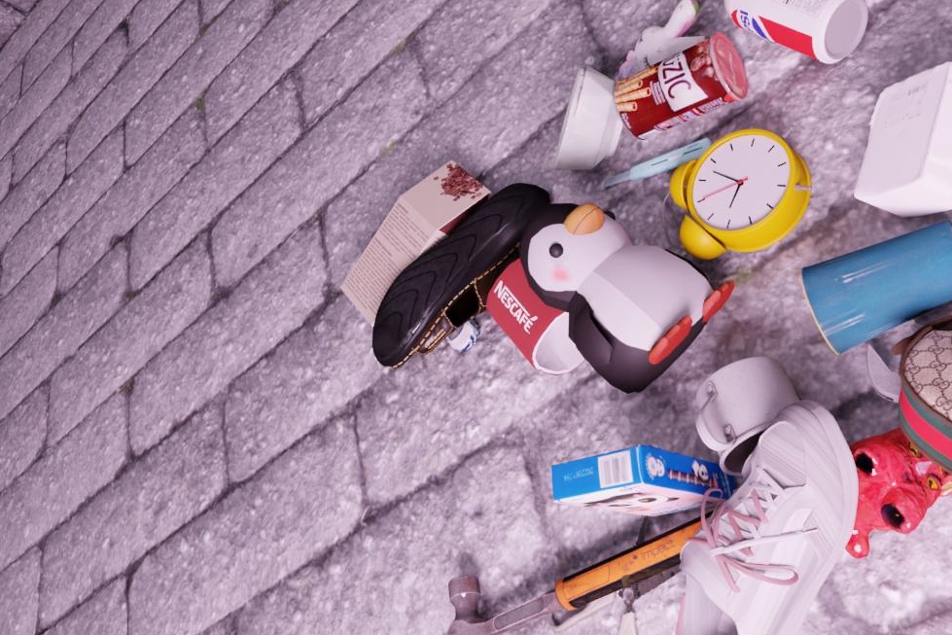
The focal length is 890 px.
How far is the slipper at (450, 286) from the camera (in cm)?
101.0
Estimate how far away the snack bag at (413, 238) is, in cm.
108.2
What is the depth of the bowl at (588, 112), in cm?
96.7
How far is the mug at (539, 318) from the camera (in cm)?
91.8
